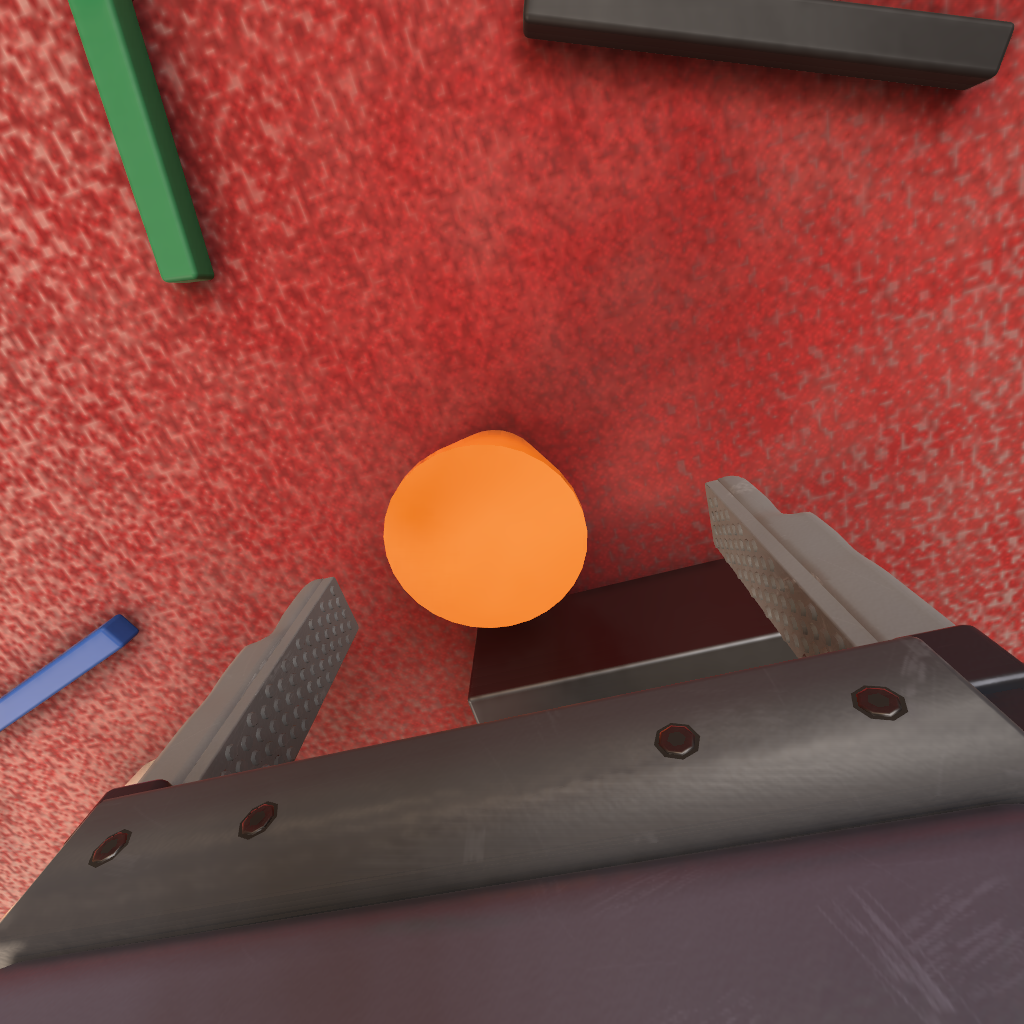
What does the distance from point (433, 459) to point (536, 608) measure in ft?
0.21

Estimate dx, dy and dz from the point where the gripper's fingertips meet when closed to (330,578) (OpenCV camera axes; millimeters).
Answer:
(-57, 6, 2)

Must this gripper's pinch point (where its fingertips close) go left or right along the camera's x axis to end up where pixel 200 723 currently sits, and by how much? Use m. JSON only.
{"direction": "left", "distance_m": 0.066}

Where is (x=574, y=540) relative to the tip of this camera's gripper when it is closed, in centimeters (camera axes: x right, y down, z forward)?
(1.8, -0.5, 1.8)

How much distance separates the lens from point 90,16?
0.16 m

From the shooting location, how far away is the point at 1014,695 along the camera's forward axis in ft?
0.21

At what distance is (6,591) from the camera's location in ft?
0.87

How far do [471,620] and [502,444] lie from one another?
0.07m

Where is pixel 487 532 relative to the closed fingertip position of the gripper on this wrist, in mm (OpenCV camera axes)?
(-10, -7, 18)

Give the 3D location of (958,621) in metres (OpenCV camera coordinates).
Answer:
(0.220, 0.054, 0.259)

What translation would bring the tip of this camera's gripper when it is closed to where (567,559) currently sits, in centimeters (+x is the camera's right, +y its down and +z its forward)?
(1.6, 0.2, 2.1)

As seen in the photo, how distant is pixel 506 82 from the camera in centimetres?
17.8

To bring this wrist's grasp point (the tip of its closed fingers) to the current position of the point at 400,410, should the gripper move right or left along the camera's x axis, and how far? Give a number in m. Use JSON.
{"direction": "left", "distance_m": 0.050}

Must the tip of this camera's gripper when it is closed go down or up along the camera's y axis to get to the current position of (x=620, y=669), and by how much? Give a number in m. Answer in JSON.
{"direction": "down", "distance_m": 0.046}

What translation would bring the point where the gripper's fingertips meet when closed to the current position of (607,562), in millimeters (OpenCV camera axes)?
(43, 10, 95)

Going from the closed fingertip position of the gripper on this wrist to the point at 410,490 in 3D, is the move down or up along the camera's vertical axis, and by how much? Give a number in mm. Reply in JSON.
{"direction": "up", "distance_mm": 21}

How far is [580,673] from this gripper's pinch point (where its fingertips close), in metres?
0.07

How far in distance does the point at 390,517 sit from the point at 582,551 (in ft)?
0.21

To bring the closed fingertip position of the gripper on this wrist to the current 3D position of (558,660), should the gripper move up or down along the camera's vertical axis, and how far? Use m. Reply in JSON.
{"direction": "down", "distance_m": 0.046}

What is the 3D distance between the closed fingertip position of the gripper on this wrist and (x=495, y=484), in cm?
2.7
